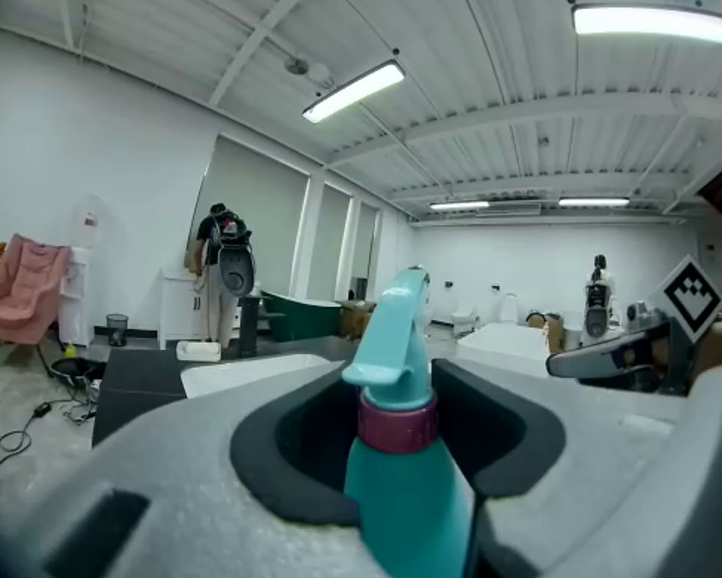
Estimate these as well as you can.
Tell me how far into the scene the surface at (574, 289) sits, measured from the camera.
1. 1.35 metres
2. 5.29 metres
3. 2.13 metres
4. 3.35 metres
4. 3.35 metres
Say the depth of the surface at (549, 252).
1. 1.81 metres
2. 2.58 metres
3. 3.66 metres
3. 3.66 metres
Pick the farther one: the surface at (457, 314) or the surface at (506, 103).
1. the surface at (506, 103)
2. the surface at (457, 314)
2. the surface at (457, 314)
